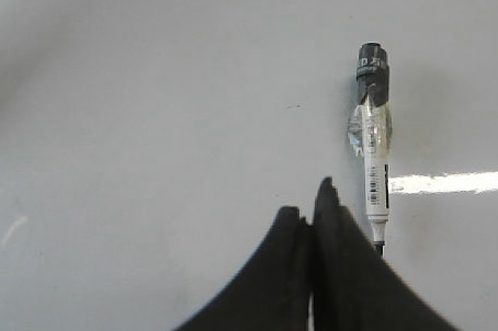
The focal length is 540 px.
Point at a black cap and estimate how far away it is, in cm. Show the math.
Location: (373, 78)
Opposite edges: (372, 43), (372, 96)
Apparent size = 96 - 43 = 53 px
Physical size ≈ 3.5 cm
Depth = focal length * physical size / apparent size = 540 * 3.5 / 53 = 35.7 cm
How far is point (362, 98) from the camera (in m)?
0.344
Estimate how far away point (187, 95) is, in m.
0.376
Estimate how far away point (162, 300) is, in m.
0.351
